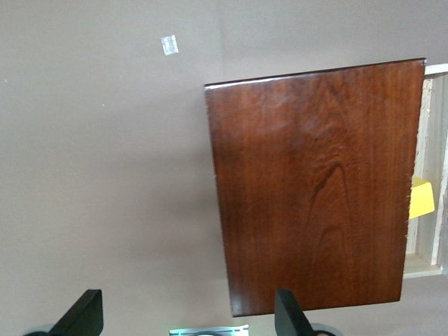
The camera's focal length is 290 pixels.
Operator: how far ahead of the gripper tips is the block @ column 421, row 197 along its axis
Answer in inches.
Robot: Approximately 10.7in.
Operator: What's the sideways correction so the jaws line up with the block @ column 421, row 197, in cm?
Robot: Right by 32.8cm.
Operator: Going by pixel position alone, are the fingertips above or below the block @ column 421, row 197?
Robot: Below.
